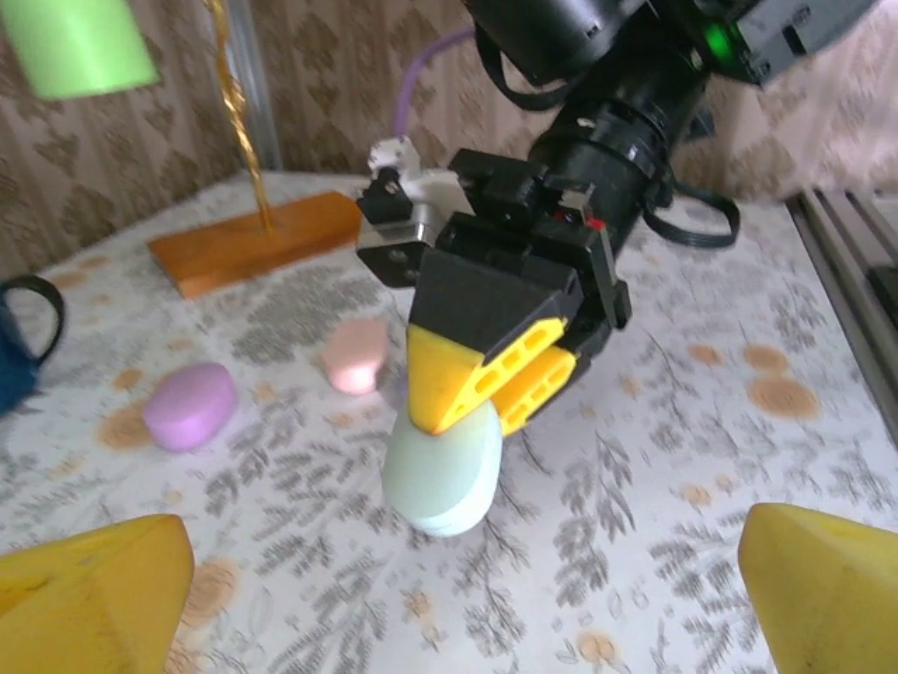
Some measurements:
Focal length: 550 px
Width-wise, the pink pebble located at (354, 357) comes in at 4 cm.
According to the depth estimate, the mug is 36 cm from the camera.
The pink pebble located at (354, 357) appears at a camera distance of 35 cm.
